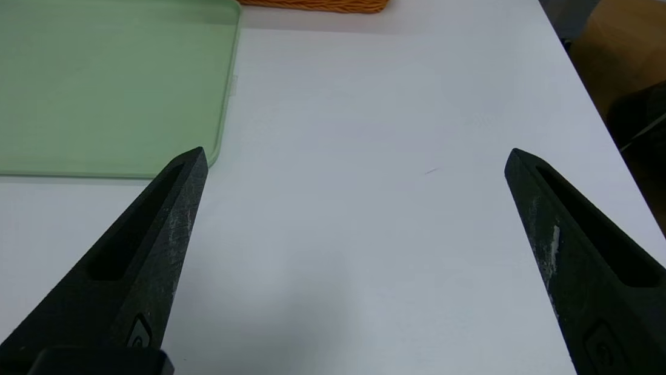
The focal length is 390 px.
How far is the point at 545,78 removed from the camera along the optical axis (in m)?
0.45

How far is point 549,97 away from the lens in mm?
437

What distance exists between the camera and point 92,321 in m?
0.06

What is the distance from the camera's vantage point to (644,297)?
0.07m

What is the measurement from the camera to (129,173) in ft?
1.12

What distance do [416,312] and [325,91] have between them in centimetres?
23.8

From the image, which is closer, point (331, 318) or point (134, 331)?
point (134, 331)

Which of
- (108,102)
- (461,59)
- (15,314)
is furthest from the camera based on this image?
(461,59)

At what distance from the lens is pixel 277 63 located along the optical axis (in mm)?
433

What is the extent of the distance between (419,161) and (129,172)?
26.4 cm

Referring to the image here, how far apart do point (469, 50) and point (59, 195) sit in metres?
0.46

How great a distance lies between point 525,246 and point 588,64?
5.261ft

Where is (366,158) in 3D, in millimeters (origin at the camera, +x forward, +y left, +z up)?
(372, -31, 28)

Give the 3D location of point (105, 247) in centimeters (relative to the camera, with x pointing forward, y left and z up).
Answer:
(7.8, 4.6, -1.2)

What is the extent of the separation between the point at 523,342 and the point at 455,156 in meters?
0.17

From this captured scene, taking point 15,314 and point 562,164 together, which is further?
point 562,164

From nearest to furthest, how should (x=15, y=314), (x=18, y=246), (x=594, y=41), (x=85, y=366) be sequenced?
(x=85, y=366)
(x=15, y=314)
(x=18, y=246)
(x=594, y=41)

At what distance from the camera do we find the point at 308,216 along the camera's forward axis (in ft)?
1.10

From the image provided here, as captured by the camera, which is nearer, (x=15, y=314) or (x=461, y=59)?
(x=15, y=314)

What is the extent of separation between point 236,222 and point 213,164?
0.07 m

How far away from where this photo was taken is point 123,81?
0.40 m

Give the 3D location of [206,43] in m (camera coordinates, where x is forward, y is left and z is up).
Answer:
(0.437, 0.143, 0.163)

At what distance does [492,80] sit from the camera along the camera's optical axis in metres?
0.44
